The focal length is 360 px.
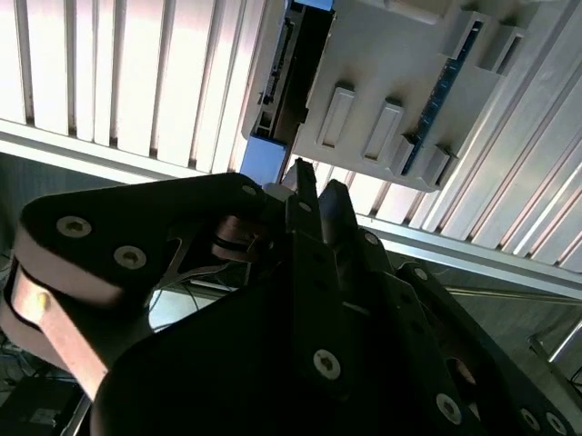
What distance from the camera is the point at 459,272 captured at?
1439 mm

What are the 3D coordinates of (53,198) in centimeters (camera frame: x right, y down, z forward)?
(-5.0, -0.4, 7.5)

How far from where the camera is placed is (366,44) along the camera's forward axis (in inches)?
11.83

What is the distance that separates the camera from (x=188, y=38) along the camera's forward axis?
308 mm

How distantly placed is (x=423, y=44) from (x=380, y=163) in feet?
0.360

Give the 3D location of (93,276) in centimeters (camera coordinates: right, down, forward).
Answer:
(-3.6, 1.1, 6.5)

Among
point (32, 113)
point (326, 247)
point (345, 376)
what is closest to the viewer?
point (345, 376)

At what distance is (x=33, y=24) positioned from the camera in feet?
0.994

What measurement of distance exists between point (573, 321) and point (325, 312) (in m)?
1.876

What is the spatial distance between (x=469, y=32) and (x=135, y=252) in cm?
30.5

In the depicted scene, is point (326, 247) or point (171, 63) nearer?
point (326, 247)

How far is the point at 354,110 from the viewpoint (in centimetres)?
32.7

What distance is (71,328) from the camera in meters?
0.066

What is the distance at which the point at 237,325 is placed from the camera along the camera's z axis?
0.238ft

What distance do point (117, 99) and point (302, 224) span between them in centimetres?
30.2

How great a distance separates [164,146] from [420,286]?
31.1 cm

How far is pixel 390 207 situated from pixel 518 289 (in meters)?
1.314

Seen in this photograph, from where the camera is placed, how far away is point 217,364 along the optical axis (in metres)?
0.063

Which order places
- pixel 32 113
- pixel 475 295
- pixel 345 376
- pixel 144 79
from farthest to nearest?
pixel 475 295
pixel 32 113
pixel 144 79
pixel 345 376

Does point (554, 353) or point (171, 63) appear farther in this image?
point (554, 353)

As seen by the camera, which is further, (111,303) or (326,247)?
(326,247)

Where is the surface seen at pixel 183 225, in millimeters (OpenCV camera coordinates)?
(-28, 3, 93)

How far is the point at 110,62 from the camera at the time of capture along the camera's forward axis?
31.8 centimetres
